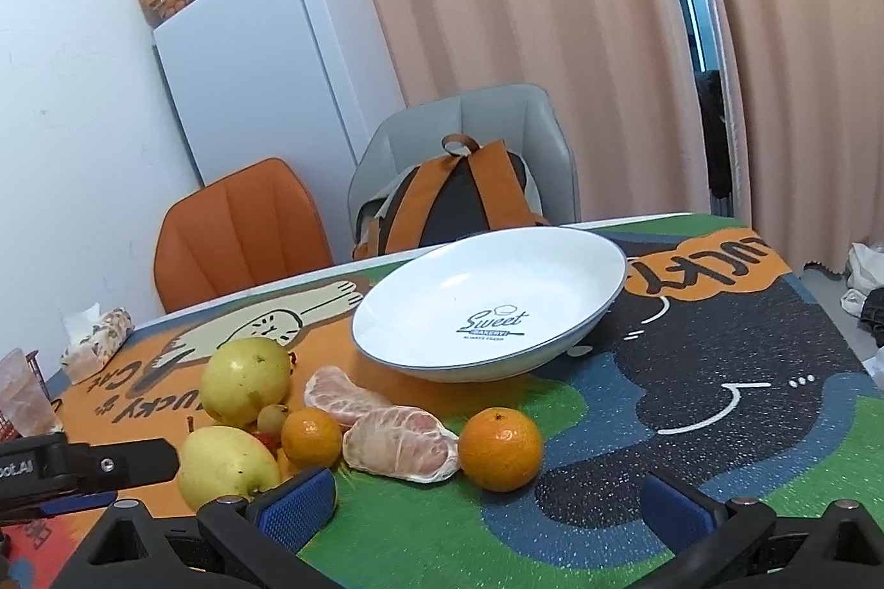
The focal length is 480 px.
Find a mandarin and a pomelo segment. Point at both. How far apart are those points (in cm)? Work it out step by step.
Mandarin: at (502, 449), depth ≈ 22.0 cm
Pomelo segment: at (401, 443), depth ≈ 25.7 cm
Offset in the image plane ≈ 5.4 cm
Depth offset = 25.7 - 22.0 = 3.7 cm
Total distance = sqrt(offset in the image plane^2 + depth offset^2) = sqrt(5.4^2 + 3.7^2) = 6.5 cm
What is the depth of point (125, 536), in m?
0.069
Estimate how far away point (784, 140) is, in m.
1.264
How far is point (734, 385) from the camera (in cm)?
25.1
